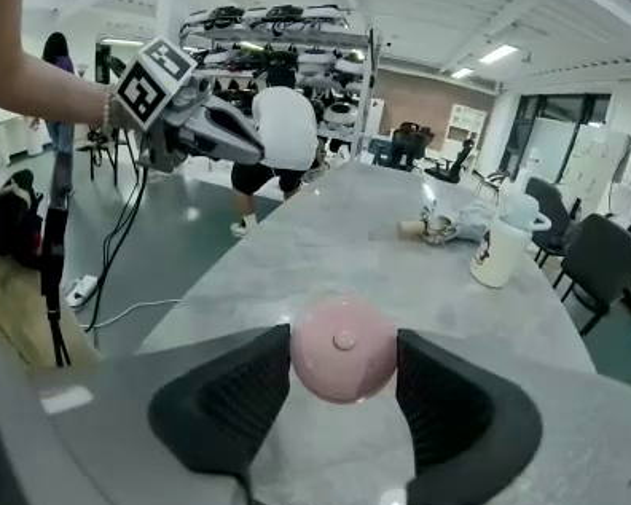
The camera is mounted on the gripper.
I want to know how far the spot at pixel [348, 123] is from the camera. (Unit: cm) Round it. 181 cm or so.
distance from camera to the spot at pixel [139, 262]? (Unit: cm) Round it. That's 152 cm.
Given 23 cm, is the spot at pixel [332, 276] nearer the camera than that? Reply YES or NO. NO.
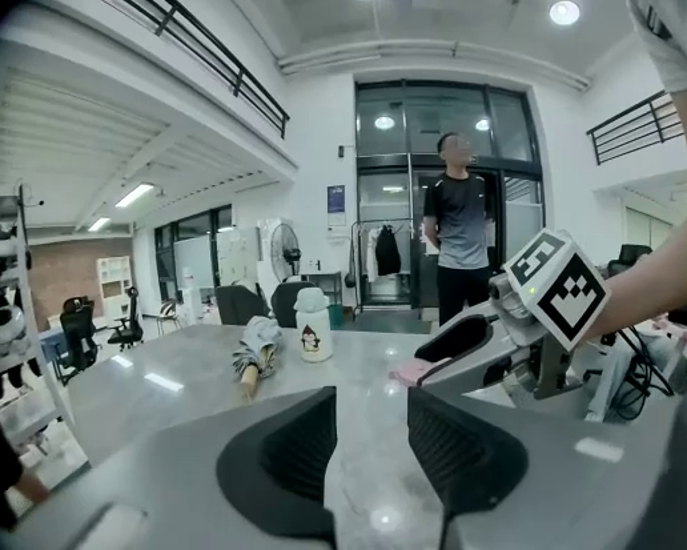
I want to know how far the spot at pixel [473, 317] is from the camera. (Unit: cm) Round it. 20 cm or so.
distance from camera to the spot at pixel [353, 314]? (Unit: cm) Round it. That's 315 cm.
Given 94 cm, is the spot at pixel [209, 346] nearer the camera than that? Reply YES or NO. YES.
